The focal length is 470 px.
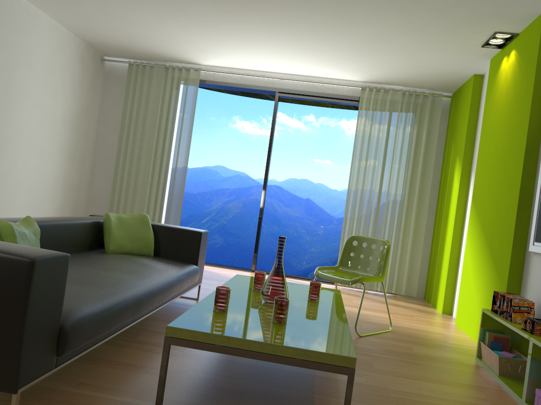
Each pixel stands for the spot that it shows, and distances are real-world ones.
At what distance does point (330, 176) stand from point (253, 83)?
20.8ft

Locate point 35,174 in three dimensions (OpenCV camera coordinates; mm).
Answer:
(-2637, -311, 5250)

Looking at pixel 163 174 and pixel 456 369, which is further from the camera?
pixel 163 174

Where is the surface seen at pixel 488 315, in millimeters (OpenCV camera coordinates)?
(1589, 824, 3408)

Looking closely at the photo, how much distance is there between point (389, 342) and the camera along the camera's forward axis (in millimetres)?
3576

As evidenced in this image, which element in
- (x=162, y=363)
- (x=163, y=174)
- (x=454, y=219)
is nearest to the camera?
(x=162, y=363)

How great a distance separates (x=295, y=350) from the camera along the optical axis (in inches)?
76.2

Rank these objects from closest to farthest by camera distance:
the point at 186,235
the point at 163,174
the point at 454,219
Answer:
the point at 186,235
the point at 454,219
the point at 163,174

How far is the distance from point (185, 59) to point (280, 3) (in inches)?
93.3

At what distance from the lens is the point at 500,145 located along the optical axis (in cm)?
404

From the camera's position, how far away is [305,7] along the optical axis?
401cm

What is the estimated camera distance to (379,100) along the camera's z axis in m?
5.96

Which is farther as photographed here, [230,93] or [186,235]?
[230,93]

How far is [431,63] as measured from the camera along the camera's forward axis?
4.95 metres

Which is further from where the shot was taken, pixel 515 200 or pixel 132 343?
pixel 515 200

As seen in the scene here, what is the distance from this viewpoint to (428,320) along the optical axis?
463 cm

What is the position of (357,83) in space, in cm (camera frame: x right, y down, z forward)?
(113, -154, 607)

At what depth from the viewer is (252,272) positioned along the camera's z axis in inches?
244

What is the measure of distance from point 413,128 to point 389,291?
209cm

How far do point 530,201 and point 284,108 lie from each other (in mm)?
9403

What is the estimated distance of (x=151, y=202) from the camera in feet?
20.5

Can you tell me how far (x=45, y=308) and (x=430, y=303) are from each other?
482 cm

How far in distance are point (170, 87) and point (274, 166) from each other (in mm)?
6332
